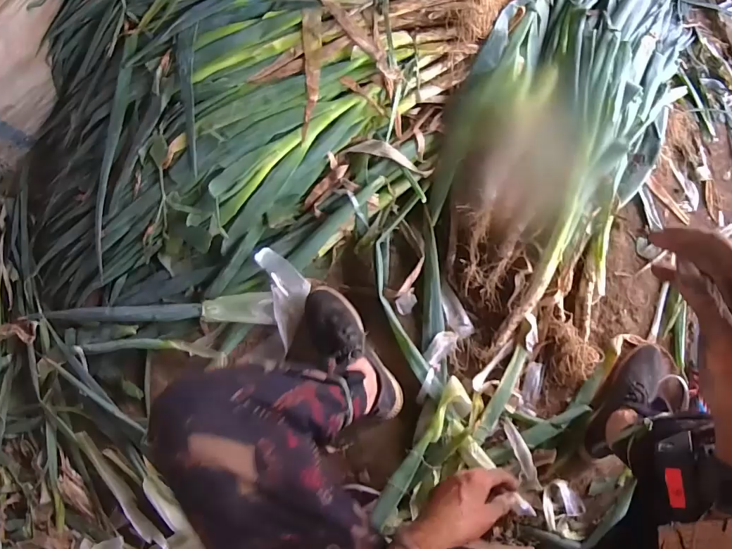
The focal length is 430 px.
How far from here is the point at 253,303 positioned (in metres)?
0.78

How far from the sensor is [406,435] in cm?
72.7

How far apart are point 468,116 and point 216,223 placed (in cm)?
50.0

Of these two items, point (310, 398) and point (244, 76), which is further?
point (244, 76)

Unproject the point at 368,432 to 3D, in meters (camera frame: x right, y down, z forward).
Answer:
(-0.003, 0.272, 0.719)

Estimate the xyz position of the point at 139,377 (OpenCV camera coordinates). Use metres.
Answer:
(-0.458, 0.193, 0.756)

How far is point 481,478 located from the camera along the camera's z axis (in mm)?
390

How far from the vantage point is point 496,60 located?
685mm

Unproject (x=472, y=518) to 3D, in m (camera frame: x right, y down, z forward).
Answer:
(0.091, 0.233, 0.356)

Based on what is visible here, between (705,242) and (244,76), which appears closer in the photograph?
(705,242)

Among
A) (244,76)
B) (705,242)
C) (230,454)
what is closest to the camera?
(705,242)

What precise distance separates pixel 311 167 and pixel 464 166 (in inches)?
10.93

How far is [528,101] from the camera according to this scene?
2.427 feet

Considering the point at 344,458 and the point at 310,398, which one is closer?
the point at 310,398

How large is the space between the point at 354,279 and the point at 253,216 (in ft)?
0.72

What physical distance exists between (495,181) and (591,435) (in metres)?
0.49

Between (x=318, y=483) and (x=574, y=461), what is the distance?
0.53 meters

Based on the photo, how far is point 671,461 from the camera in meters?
0.23

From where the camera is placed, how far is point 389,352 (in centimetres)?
76.0

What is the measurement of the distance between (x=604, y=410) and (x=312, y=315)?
1.762 feet

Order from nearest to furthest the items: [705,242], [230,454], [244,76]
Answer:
[705,242] < [230,454] < [244,76]

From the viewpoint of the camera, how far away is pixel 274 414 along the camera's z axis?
373 millimetres

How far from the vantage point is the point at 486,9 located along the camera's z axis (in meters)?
0.64
